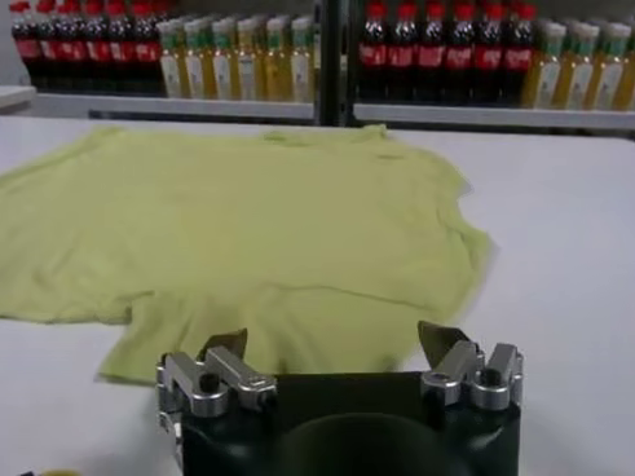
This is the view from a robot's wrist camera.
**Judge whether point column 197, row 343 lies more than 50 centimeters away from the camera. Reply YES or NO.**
NO

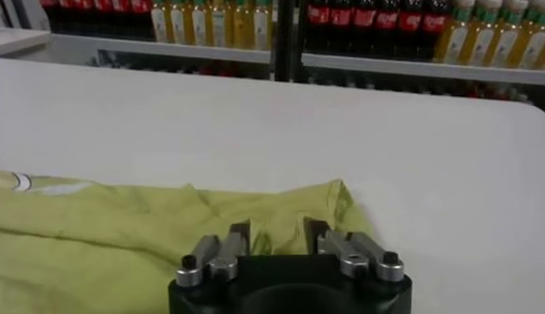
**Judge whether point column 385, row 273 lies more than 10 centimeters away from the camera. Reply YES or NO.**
YES

